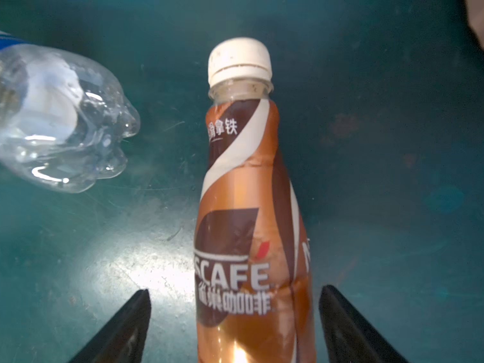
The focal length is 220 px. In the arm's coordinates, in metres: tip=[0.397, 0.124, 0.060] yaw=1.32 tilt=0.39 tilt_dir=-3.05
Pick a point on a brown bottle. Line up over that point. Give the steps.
Brown bottle: at (254, 306)
Spot straight below the gripper: (224, 300)
Offset right in the image ≈ 0.013 m
Offset up in the image ≈ 0.005 m, after correcting for the viewing angle (in raw pixels, the point is below the landing spot)
Image right, in the arm's axes = (cos(yaw), sin(yaw)) = (cos(1.32), sin(1.32)) = (0.248, 0.969)
Image up, in the arm's axes = (-sin(yaw), cos(yaw)) = (-0.969, 0.248)
Move = offset right * image right + offset up * image up = 0.013 * (0.248, 0.969) + 0.005 * (-0.969, 0.248) = (-0.002, 0.014) m
Target = tip + move = (0.397, 0.124) + (-0.002, 0.014) = (0.395, 0.138) m
Distance to move = sqrt((-0.002)^2 + 0.014^2) = 0.014 m
Lined up to begin with (within 0.02 m)? 0.014 < 0.02, so yes
